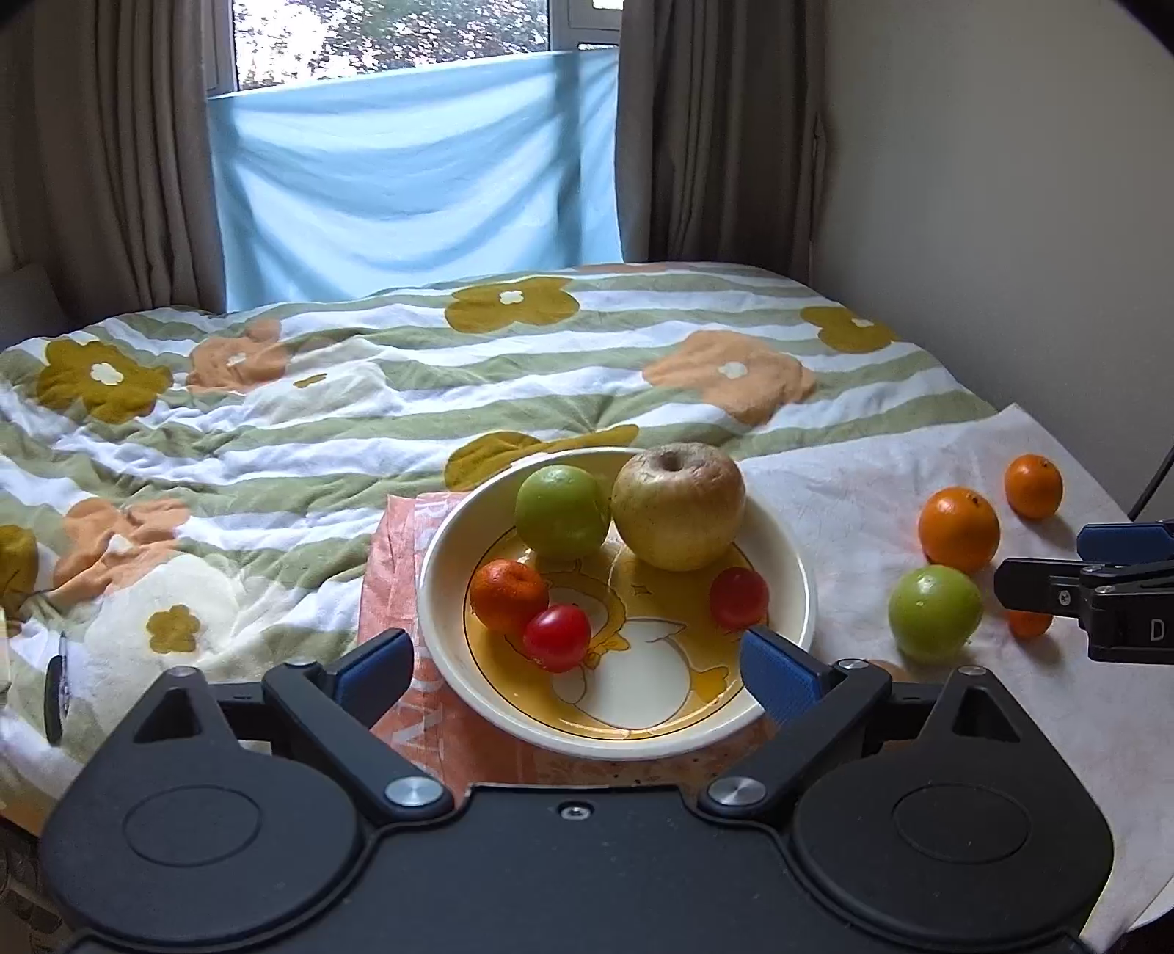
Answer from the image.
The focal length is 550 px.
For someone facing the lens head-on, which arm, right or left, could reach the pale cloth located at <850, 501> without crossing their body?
left
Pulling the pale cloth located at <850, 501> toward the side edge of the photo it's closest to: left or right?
right
